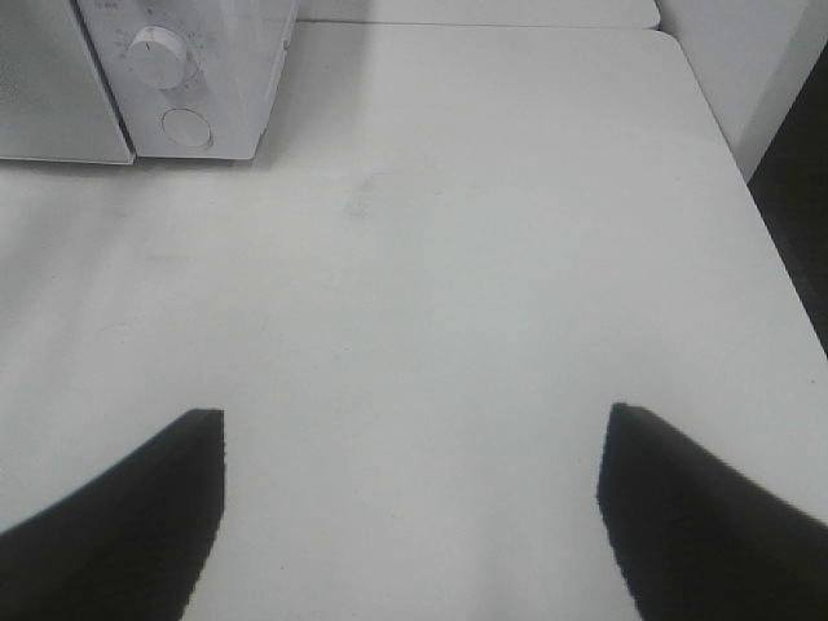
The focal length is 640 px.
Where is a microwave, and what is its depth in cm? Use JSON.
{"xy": [110, 80], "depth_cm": 46.1}
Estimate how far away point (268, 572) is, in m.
0.329
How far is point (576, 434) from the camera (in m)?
0.379
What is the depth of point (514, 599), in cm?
32.0
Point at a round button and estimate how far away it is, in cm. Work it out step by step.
Location: (185, 126)
Edge pixels: (163, 128), (210, 128)
Size in the image = 210 - 163 = 47 px
Real size: about 3.5 cm
Depth = focal length * real size / size in the image = 640 * 3.5 / 47 = 47.7 cm
